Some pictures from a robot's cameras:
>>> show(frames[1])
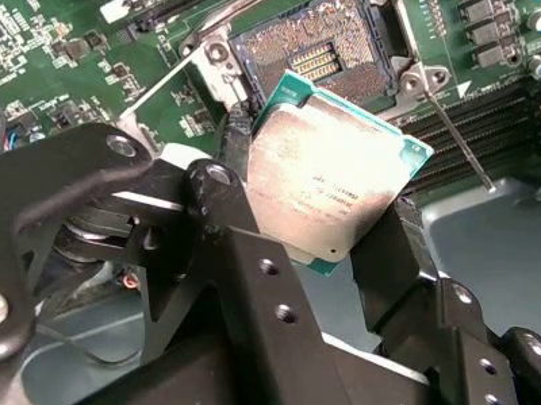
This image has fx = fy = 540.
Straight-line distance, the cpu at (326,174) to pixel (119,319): 21.5 cm.
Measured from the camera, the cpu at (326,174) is 14.1 cm away.
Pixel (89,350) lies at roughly 30.0 cm from the camera.
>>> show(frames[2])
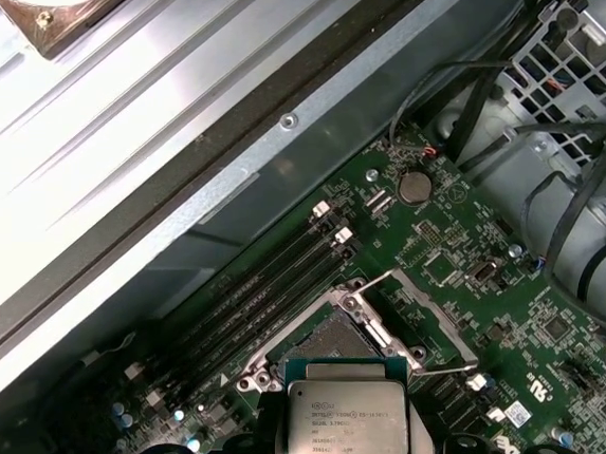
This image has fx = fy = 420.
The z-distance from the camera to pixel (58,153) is 30.3 cm.
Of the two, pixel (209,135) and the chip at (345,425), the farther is the chip at (345,425).
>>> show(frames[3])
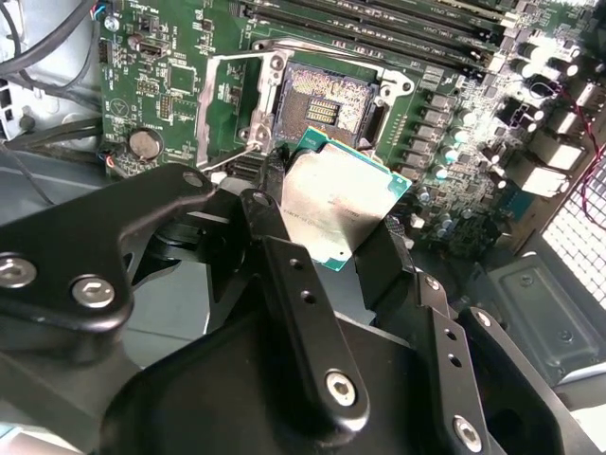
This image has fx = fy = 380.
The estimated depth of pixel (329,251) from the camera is 15.4 cm.
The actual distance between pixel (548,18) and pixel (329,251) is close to 19.4 cm.
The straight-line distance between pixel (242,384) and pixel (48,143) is 28.5 cm.
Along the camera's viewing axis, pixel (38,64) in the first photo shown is 23.6 cm out.
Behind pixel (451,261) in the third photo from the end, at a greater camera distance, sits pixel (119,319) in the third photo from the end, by 7.2 cm.
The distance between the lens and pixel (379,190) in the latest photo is 13.8 cm.
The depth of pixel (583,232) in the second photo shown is 26.5 cm.
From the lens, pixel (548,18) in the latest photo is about 21.4 cm away.
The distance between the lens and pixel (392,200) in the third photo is 14.1 cm.
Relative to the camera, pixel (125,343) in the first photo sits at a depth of 29.3 cm.
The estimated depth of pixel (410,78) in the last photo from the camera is 23.3 cm.
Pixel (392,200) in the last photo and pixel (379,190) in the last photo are 0.7 cm apart.
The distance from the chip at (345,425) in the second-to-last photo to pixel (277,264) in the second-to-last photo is 13.4 cm.
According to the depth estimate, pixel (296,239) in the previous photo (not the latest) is 26.3 cm from the camera.
